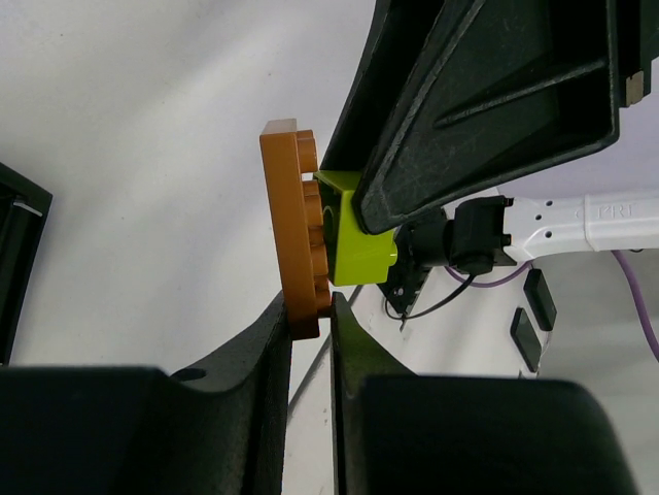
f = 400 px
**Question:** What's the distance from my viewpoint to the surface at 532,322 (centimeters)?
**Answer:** 90.2 centimeters.

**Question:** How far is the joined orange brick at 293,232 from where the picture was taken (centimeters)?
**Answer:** 11.3 centimeters.

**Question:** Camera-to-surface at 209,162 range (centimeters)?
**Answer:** 36.3 centimeters.

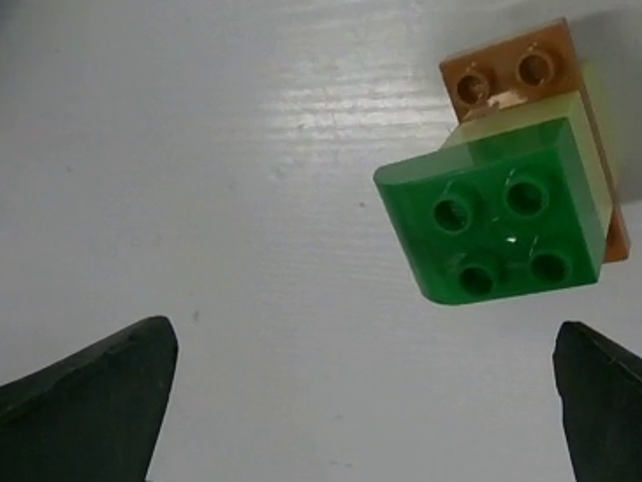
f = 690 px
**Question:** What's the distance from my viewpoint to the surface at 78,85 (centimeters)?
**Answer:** 26.4 centimeters.

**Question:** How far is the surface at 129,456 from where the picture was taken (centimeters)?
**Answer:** 13.0 centimeters.

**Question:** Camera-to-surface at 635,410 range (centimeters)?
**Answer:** 9.6 centimeters.

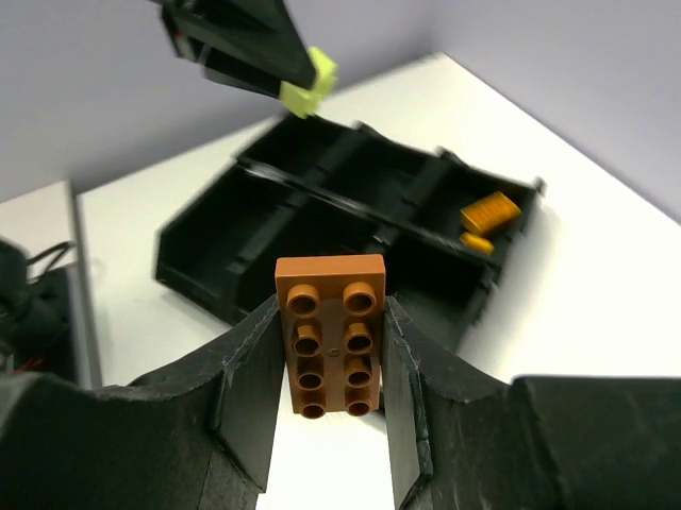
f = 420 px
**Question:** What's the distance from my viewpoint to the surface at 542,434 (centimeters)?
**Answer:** 3.1 centimeters.

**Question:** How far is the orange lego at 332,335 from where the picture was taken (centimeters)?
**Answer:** 13.4 centimeters.

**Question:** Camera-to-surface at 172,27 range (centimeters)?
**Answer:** 25.0 centimeters.

